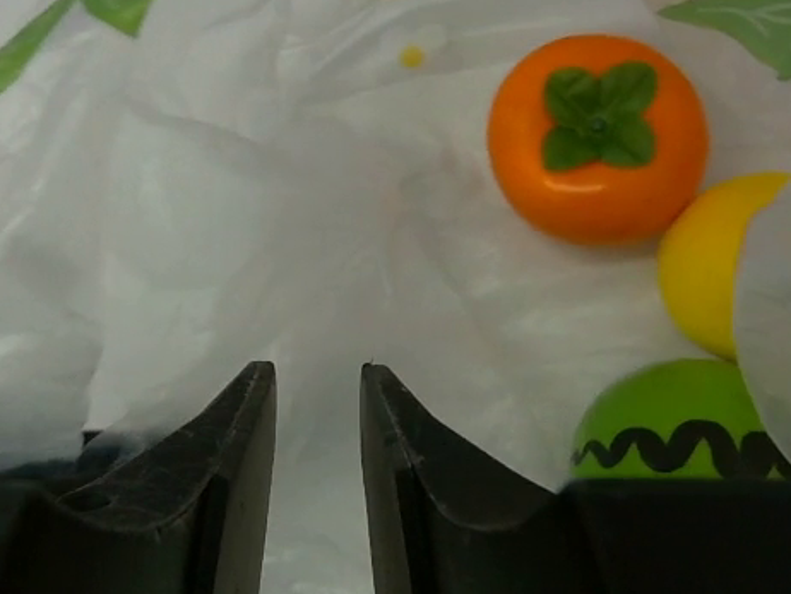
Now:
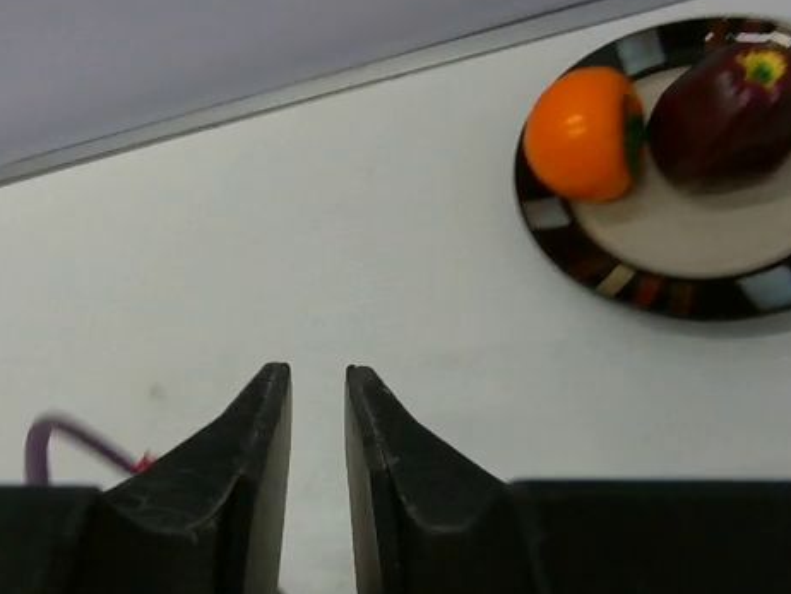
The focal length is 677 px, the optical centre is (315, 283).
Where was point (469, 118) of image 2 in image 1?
out of view
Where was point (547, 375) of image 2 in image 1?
out of view
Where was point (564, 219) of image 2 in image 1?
out of view
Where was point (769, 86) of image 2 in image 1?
out of view
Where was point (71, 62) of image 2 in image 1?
out of view
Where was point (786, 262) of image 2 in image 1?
out of view
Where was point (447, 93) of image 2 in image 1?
out of view
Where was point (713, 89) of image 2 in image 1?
out of view
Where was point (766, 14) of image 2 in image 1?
out of view
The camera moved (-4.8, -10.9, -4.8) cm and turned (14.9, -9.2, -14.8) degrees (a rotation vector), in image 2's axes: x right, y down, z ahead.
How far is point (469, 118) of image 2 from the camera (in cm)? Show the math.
In image 1: out of view, so can't triangulate
Depth by eye ≈ 52.4 cm
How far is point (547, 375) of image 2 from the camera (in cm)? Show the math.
In image 1: out of view, so can't triangulate
Depth by eye ≈ 41.2 cm
